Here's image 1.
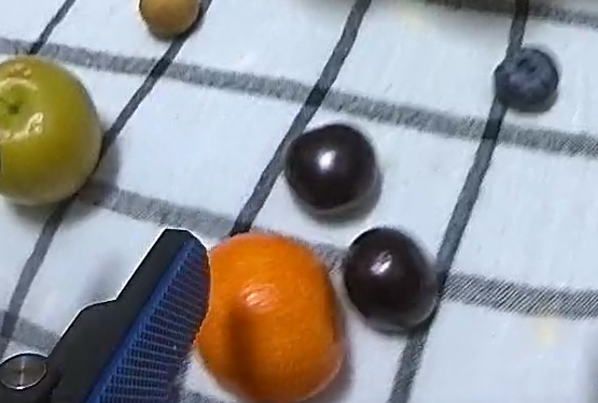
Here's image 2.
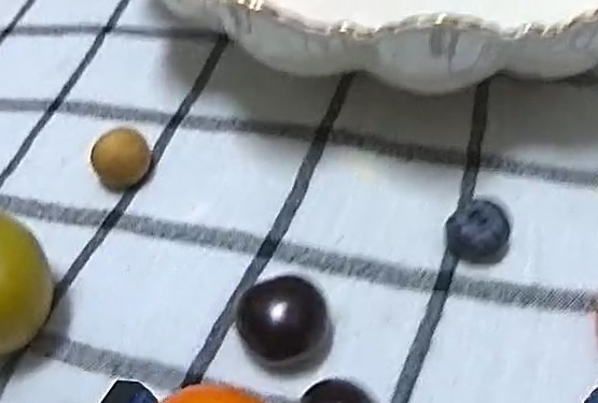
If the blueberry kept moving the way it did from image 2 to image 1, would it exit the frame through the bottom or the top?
The top
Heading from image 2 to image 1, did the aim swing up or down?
Down
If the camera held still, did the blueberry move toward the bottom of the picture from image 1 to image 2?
Yes
